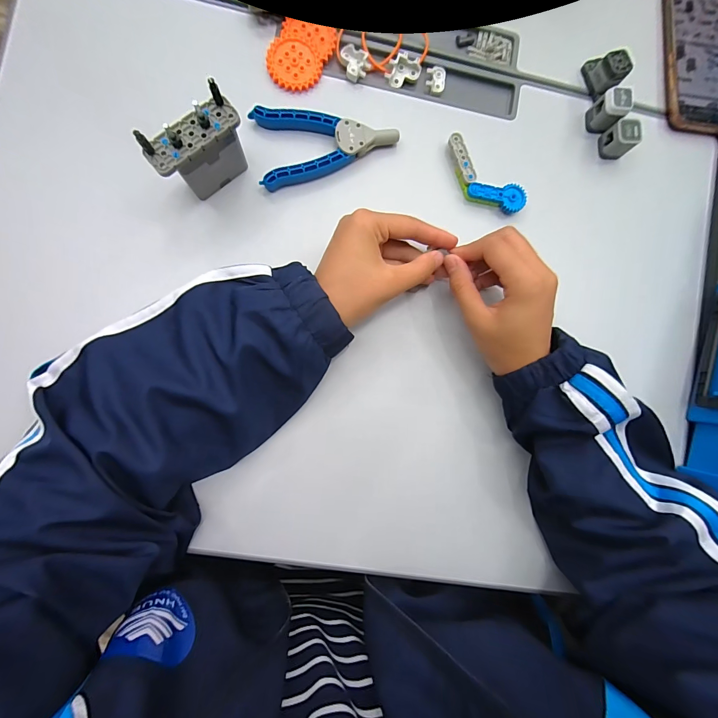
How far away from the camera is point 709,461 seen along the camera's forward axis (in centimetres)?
31.3

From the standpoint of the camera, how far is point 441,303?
32.3 centimetres

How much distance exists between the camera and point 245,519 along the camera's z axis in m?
0.294

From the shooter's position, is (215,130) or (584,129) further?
(584,129)

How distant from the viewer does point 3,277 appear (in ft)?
1.060

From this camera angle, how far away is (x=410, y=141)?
32.4 cm

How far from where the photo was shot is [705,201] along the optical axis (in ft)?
1.163

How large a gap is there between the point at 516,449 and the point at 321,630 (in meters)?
0.226

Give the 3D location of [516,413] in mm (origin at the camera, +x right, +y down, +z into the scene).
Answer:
(132, 46, 284)

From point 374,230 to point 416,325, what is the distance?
103mm

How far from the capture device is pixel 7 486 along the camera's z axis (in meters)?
0.217

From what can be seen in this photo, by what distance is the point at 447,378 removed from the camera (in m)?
0.320

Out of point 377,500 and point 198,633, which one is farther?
point 377,500

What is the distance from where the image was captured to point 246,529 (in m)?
0.293

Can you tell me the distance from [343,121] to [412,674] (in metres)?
0.418

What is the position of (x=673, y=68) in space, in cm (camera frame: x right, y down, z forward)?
(32.3, -29.8, 34.8)

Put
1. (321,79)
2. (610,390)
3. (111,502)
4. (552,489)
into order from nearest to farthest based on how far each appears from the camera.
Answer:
(111,502) < (610,390) < (552,489) < (321,79)

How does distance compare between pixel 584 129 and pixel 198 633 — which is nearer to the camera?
pixel 198 633

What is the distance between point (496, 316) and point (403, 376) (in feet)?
0.321

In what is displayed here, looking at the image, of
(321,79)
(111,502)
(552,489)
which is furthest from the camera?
(321,79)

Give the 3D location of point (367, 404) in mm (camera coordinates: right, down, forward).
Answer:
(8, 42, 314)

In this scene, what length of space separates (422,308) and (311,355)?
12.3cm

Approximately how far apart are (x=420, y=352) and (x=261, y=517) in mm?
205
